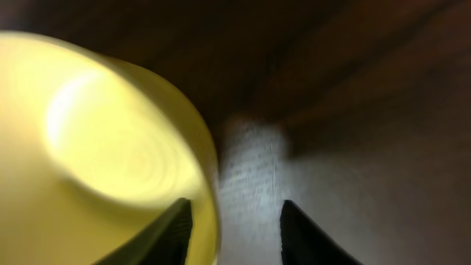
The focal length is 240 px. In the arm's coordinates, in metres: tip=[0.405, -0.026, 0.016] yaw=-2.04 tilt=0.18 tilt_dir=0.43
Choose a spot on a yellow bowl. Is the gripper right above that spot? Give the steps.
Yellow bowl: at (108, 153)
Going straight down, the gripper lands at: (240, 185)
Error right in the picture ≈ -0.068 m
Error up in the picture ≈ 0.014 m
Picture right, in the arm's axes = (cos(yaw), sin(yaw)) = (cos(-2.04), sin(-2.04)) = (-0.452, -0.892)
Picture up, in the arm's axes = (-sin(yaw), cos(yaw)) = (0.892, -0.452)
Move = error right * picture right + error up * picture up = -0.068 * (-0.452, -0.892) + 0.014 * (0.892, -0.452) = (0.043, 0.054) m
Goal = tip + move = (0.405, -0.026) + (0.043, 0.054) = (0.448, 0.028) m
Length of the move = sqrt(0.043^2 + 0.054^2) = 0.069 m
Lined up (within 0.02 m)? 0.069 >= 0.02, so no
